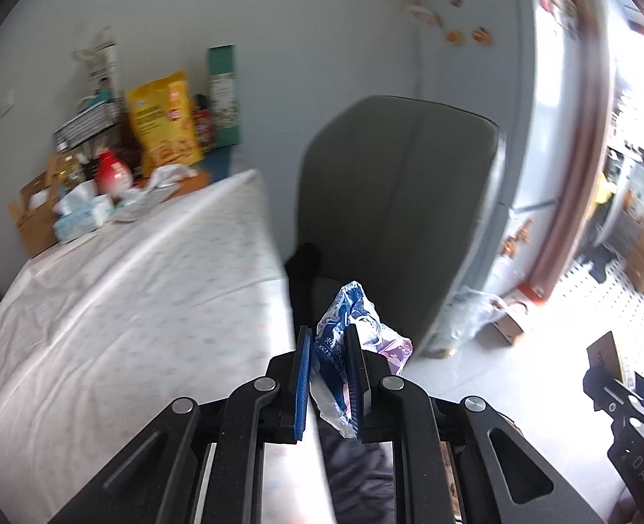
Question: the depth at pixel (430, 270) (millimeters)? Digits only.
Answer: 368

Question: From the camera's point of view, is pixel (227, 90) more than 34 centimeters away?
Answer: yep

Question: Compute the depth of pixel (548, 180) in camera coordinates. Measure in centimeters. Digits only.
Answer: 68.7

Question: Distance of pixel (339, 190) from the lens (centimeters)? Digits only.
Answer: 60.0

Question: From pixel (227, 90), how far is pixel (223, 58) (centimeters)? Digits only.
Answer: 11.5

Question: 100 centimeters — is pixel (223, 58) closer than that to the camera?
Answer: yep

